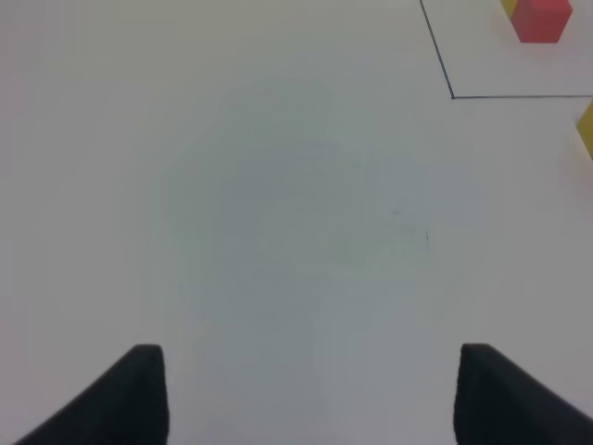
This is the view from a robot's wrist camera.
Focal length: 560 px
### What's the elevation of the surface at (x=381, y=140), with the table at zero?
Its height is 0 centimeters.

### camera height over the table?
It's 34 centimeters up.

